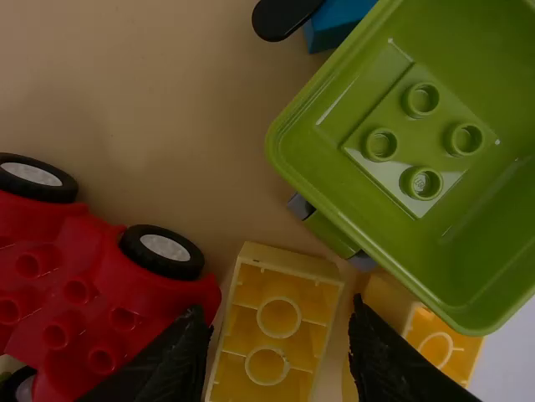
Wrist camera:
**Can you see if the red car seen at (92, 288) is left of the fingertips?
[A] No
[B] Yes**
[B] Yes

